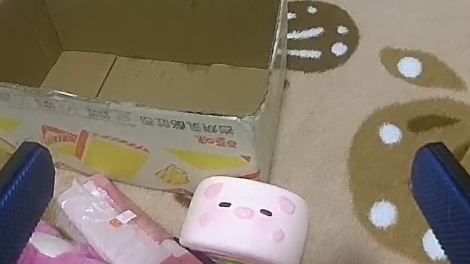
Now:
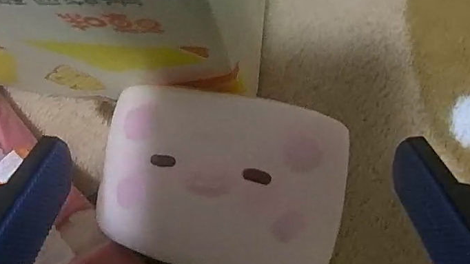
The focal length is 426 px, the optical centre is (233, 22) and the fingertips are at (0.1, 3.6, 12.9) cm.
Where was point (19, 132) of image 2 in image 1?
[129, 202]
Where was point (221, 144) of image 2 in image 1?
[250, 199]
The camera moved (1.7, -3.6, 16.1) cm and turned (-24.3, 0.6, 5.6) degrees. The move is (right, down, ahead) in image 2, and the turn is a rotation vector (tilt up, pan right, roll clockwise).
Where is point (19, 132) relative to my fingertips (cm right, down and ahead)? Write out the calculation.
In image 1: (129, 202)
Lens distortion: too large to triangulate
Depth ≈ 15.9 cm
Right of the camera ≈ -9.0 cm
Down from the camera ≈ 4.6 cm
Offset = (right, down, depth) - fingertips = (-9.0, 4.6, 15.9) - (0.1, 3.6, 12.9) = (-9.1, 1.0, 3.0) cm
Between the fingers? no
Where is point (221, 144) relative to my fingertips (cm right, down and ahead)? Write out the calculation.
In image 1: (250, 199)
Lens distortion: too large to triangulate
Depth ≈ 11.1 cm
Right of the camera = (x - centre x) × depth / focal length = (221 - 233) × 11.1 / 426 = -0.3 cm
Down from the camera = (y - centre y) × depth / focal length = (144 - 22) × 11.1 / 426 = 3.2 cm
Offset = (right, down, depth) - fingertips = (-0.3, 3.2, 11.1) - (0.1, 3.6, 12.9) = (-0.4, -0.4, -1.8) cm
Between the fingers? yes
